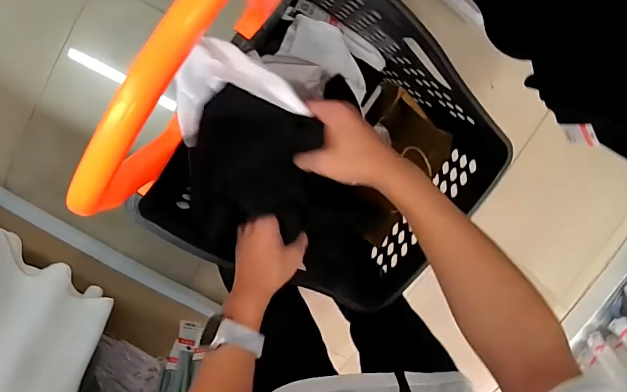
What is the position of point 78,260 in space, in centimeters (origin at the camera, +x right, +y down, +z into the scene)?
(-62.6, 16.5, 107.8)

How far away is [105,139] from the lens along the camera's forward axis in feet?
0.802

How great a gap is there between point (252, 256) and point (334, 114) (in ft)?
0.582

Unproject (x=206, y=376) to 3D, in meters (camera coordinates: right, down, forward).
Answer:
(-0.102, 0.177, 0.407)

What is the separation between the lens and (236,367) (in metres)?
0.420

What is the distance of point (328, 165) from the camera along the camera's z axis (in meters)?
0.442

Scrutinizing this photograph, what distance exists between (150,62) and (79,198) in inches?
3.98

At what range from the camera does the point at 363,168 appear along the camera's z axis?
43.6 cm

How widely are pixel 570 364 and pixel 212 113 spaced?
0.404m

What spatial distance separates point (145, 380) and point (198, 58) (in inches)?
29.50

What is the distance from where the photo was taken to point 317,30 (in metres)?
0.599

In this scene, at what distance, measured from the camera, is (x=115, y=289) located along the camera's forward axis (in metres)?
1.083

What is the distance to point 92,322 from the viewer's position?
0.669 meters

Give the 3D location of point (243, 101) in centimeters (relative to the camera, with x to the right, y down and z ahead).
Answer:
(-6.4, -9.0, 41.6)

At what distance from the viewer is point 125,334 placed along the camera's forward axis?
1.143 metres

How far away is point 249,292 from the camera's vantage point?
0.471m
